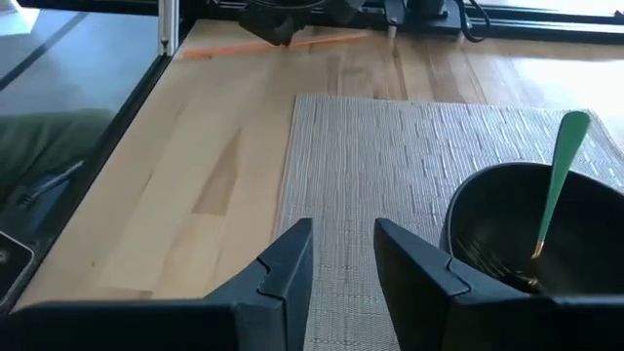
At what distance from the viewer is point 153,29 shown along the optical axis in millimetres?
484

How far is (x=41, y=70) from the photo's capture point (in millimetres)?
417

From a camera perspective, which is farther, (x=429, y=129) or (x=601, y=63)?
(x=601, y=63)

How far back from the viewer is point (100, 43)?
458 mm

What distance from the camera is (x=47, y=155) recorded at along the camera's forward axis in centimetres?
31.8

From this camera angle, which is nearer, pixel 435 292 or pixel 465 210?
pixel 435 292

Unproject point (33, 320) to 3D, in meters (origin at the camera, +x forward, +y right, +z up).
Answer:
(0.034, -0.031, -0.016)

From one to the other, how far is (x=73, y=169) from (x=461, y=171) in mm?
385

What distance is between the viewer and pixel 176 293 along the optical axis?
23.6cm

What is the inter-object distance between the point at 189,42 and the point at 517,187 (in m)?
0.455

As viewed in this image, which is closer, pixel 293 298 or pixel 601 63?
pixel 293 298

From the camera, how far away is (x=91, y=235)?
26.4cm

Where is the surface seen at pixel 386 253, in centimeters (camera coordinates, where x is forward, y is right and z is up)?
(9.1, 2.0, -2.2)

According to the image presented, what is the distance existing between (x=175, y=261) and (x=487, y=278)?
243 millimetres

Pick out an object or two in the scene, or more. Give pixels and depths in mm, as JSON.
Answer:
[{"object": "green-handled utensil", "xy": [556, 180], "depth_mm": 222}]

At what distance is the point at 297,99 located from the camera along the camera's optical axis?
0.385m

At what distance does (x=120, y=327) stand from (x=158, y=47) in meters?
0.500

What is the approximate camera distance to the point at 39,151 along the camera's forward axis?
32.2cm
